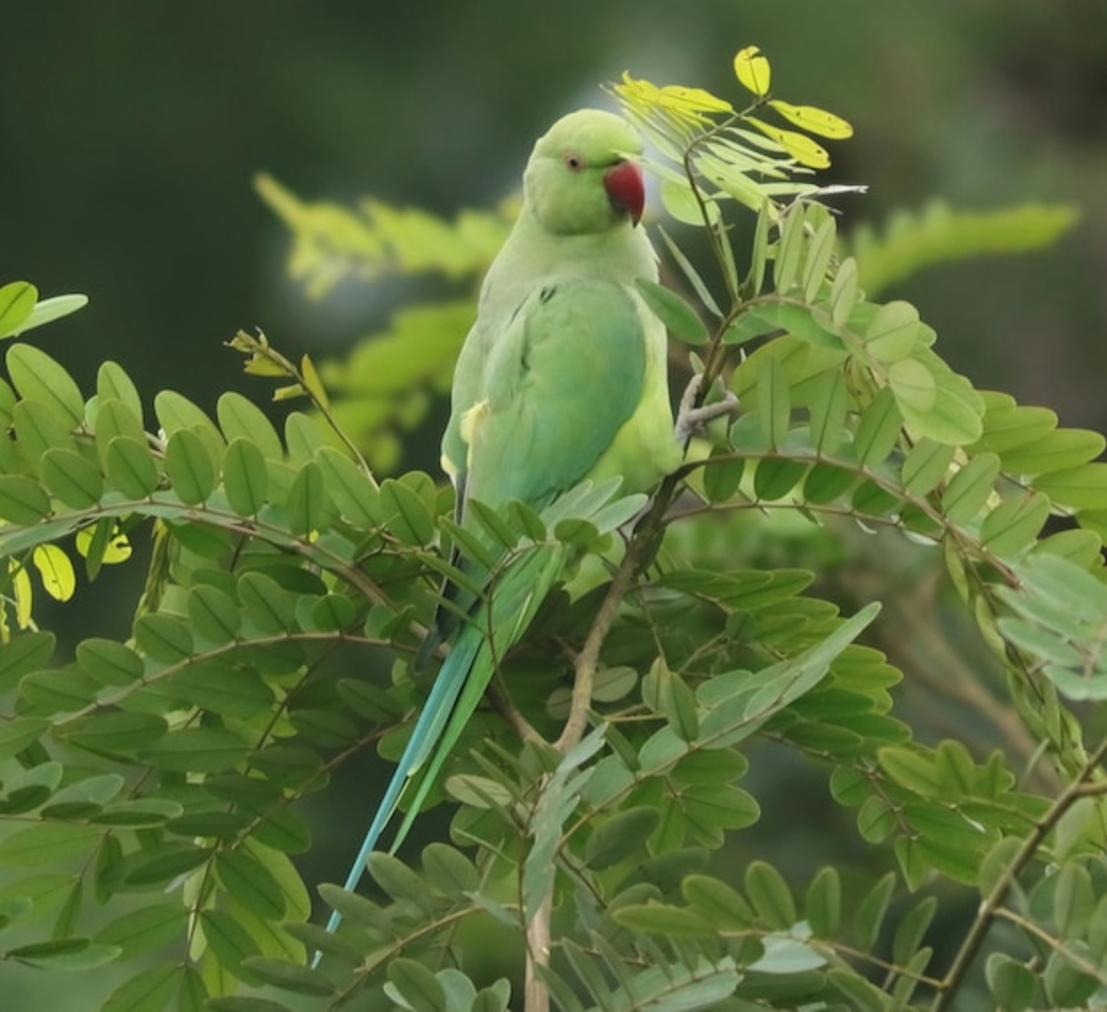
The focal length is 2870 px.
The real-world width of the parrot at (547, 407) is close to 4.0 inches.
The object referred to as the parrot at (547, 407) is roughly 14.2 inches long.
